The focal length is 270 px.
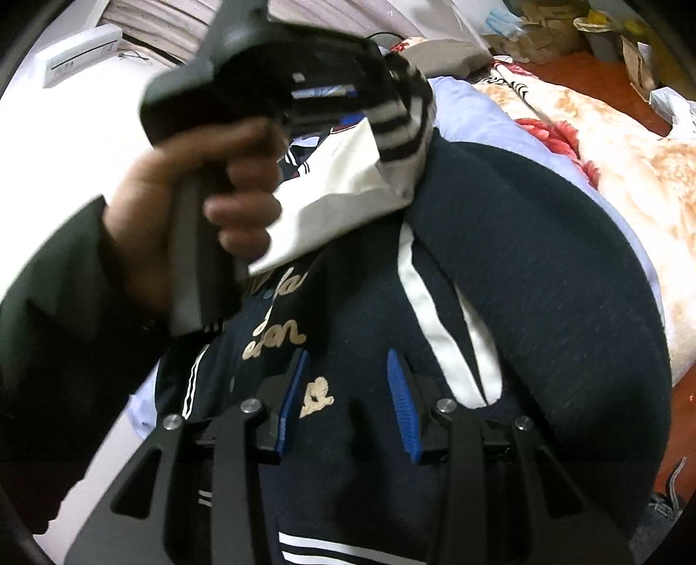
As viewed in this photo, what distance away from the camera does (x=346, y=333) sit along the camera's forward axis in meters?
0.147

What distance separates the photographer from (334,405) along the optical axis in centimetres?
13.3

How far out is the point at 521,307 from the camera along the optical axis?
75mm

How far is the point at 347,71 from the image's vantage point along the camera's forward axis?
100 mm

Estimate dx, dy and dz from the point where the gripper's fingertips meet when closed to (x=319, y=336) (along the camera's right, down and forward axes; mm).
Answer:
(-20, -8, 32)

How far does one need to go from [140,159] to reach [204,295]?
7.7 cm

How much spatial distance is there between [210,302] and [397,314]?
90mm

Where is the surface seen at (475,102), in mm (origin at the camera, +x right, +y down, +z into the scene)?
(153, -228, 237)

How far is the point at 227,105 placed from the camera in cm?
8.8

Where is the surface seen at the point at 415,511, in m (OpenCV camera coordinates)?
(0.027, 0.091, 0.078)

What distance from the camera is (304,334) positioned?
17.0 centimetres

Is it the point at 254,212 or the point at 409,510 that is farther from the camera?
the point at 254,212

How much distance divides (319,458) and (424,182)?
0.166 metres

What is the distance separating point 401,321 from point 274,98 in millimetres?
128

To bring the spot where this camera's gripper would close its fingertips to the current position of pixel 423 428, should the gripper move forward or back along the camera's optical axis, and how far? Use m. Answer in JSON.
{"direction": "back", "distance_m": 0.063}

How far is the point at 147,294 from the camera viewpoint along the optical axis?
0.345 ft

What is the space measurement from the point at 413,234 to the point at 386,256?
0.020 meters

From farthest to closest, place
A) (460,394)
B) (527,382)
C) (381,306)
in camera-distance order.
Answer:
(381,306)
(460,394)
(527,382)

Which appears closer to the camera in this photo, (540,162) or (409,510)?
(409,510)

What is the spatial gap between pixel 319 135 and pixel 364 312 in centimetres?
61.6

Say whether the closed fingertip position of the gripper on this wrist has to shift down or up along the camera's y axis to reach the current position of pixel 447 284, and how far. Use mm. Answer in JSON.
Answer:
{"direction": "up", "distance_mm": 39}

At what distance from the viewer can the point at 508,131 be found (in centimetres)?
16.7

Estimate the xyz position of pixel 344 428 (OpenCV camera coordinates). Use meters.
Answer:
(-0.002, 0.071, 0.123)

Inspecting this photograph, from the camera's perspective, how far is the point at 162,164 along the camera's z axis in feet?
0.298

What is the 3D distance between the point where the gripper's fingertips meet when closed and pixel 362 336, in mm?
16

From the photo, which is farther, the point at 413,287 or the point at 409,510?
the point at 413,287

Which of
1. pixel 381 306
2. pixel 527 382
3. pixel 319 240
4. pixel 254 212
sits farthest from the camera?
pixel 319 240
